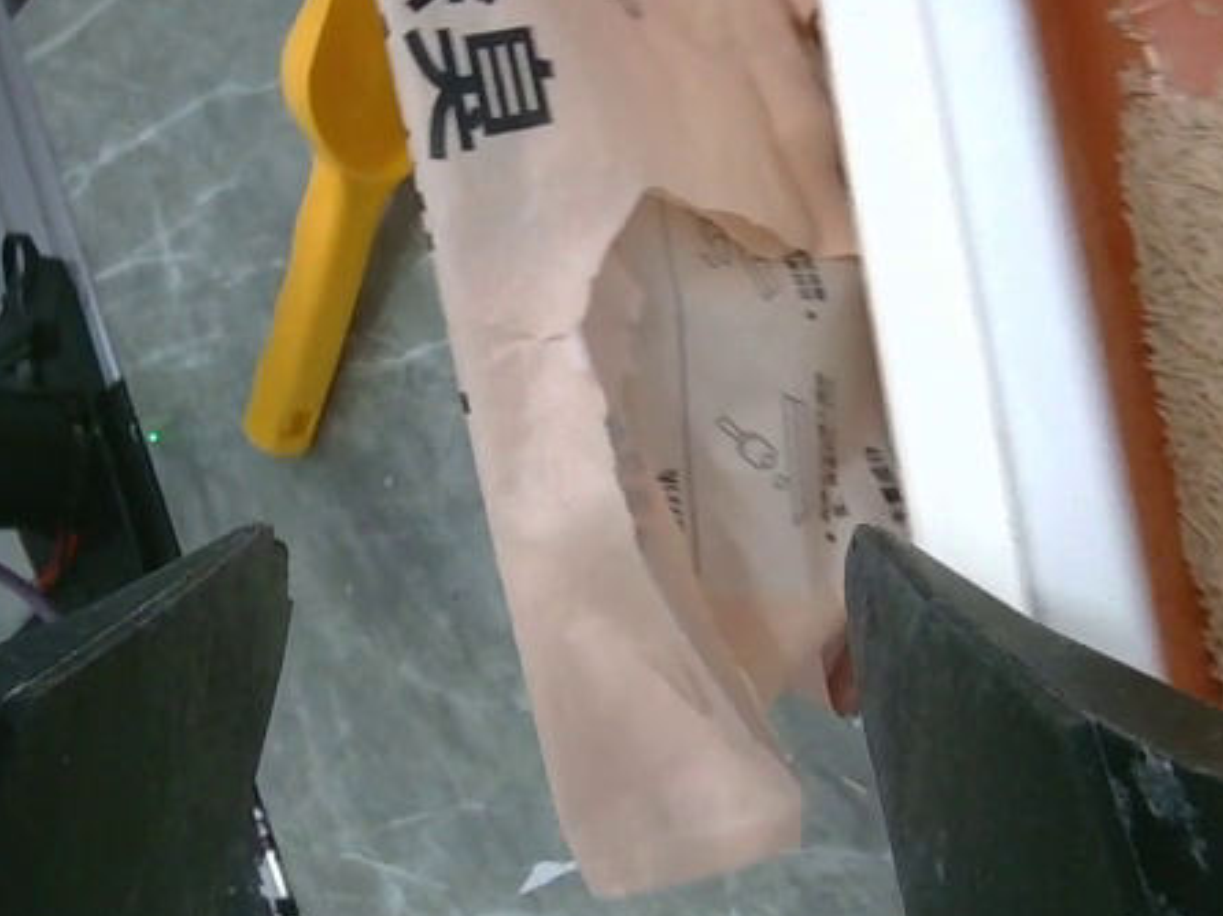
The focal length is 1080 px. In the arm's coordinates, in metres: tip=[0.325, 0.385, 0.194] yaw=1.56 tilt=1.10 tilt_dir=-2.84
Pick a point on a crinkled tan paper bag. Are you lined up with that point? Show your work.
Crinkled tan paper bag: at (615, 102)
Spot straight below the gripper: (770, 558)
Gap right in the picture ≈ -0.012 m
Gap up in the picture ≈ 0.081 m
Picture right, in the arm's axes = (cos(yaw), sin(yaw)) = (cos(1.56), sin(1.56)) = (0.011, 1.000)
Picture up, in the arm's axes = (-sin(yaw), cos(yaw)) = (-1.000, 0.011)
Move = gap right × picture right + gap up × picture up = -0.012 × (0.011, 1.000) + 0.081 × (-1.000, 0.011) = (-0.081, -0.011) m
Target = tip + move = (0.325, 0.385) + (-0.081, -0.011) = (0.244, 0.374) m
Distance to move = √((-0.081)² + (-0.011)²) = 0.082 m
Lined up (within 0.02 m)? 0.082 ≥ 0.02, so no
